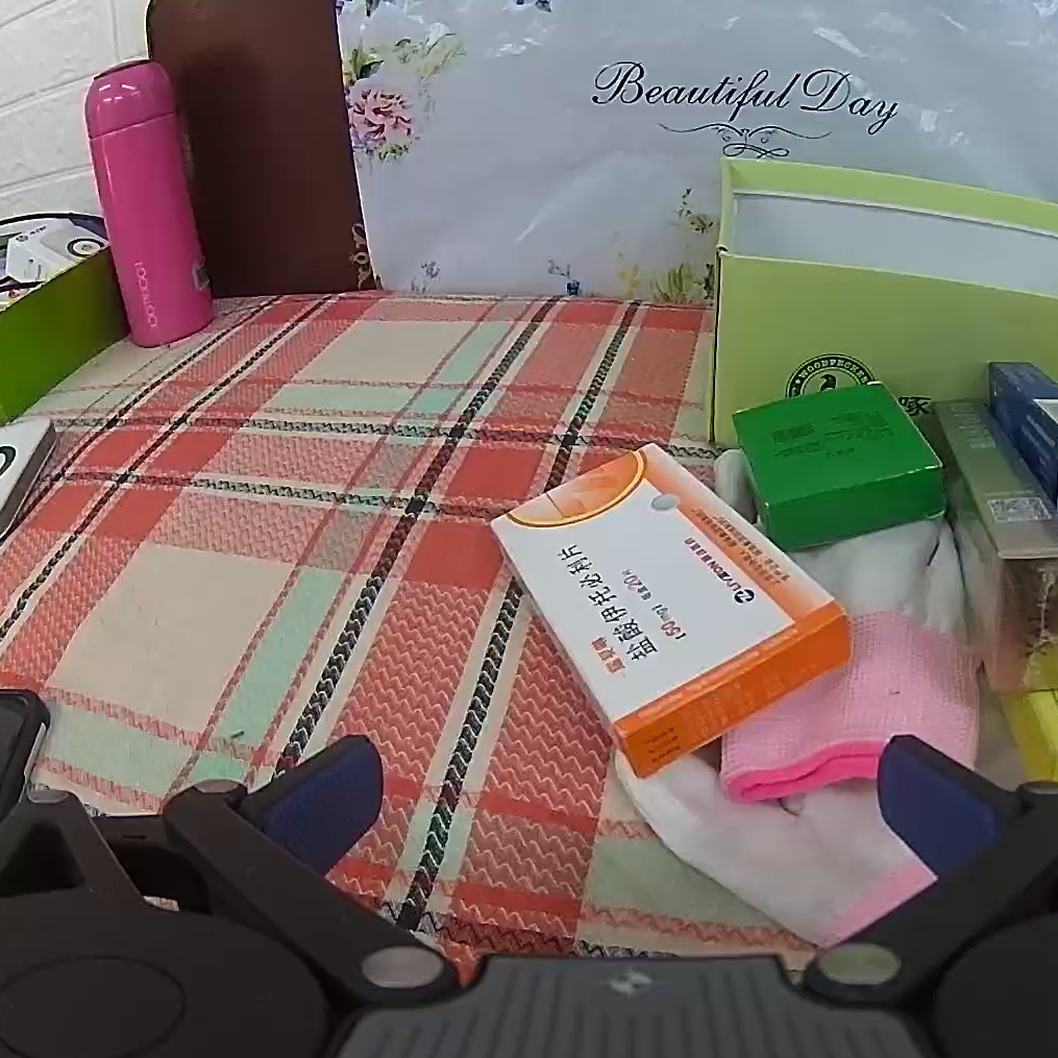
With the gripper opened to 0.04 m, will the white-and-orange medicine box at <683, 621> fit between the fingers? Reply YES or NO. NO
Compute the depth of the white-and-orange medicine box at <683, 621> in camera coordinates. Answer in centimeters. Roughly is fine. The camera is 20 cm from the white-and-orange medicine box at <683, 621>.
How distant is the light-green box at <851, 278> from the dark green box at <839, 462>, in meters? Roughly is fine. 0.07 m
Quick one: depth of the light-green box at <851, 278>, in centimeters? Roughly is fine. About 26 cm from the camera.
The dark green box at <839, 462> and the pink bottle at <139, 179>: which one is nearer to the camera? The closer one is the dark green box.
